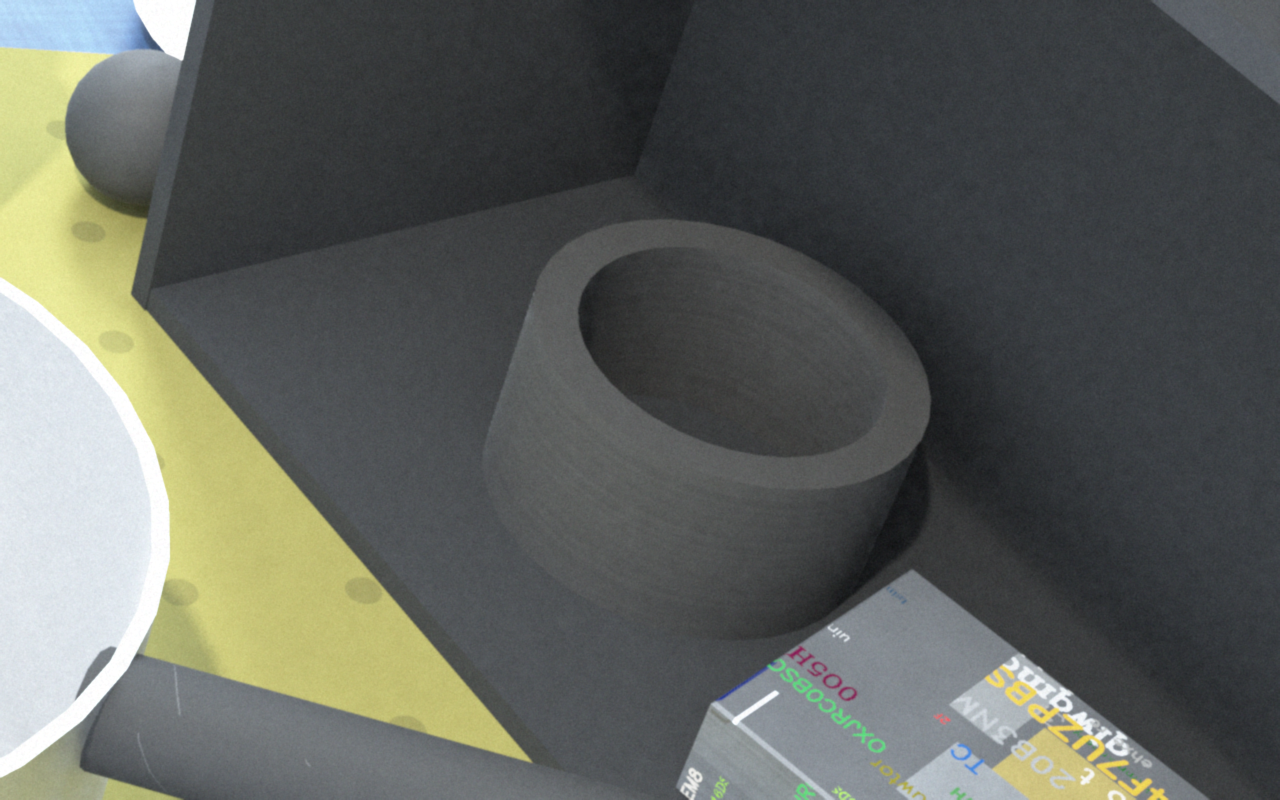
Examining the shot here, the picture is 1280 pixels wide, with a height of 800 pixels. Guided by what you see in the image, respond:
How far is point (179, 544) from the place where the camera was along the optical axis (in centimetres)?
66.6

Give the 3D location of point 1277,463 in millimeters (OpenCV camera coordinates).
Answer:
(146, 15, 672)

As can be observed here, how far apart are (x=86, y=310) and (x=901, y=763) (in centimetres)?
23.6

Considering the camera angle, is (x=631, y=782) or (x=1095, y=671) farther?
(x=1095, y=671)

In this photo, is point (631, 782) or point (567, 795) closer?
point (567, 795)

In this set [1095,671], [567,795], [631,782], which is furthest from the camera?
[1095,671]

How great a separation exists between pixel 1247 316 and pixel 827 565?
111mm

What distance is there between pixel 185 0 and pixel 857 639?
29.1 cm

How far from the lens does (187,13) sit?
812 mm

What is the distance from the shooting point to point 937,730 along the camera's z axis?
2.090 ft

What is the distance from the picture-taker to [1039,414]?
28.54 inches

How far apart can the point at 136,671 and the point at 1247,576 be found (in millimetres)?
294

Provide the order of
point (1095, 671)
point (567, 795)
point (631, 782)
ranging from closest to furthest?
point (567, 795) → point (631, 782) → point (1095, 671)

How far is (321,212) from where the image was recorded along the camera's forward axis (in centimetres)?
74.5

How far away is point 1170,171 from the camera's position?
0.676 m

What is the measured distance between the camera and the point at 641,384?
0.743 m

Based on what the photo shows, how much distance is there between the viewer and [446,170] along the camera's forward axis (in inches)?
30.17

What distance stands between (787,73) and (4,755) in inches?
11.19

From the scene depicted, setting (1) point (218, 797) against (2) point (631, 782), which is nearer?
(1) point (218, 797)

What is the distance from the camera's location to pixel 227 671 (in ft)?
2.100

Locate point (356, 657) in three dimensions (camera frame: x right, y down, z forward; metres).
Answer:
(-0.063, 0.057, 0.655)

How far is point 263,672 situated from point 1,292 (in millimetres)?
118

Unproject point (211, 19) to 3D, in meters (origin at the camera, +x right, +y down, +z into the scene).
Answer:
(-0.098, -0.087, 0.674)
